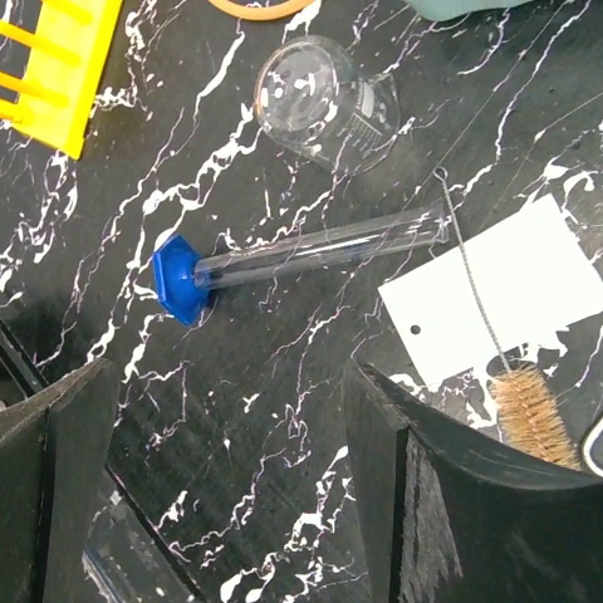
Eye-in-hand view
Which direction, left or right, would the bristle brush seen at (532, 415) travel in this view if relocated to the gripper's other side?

left

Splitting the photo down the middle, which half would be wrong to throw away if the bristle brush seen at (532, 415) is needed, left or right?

right

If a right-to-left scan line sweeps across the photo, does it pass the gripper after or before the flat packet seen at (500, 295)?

after

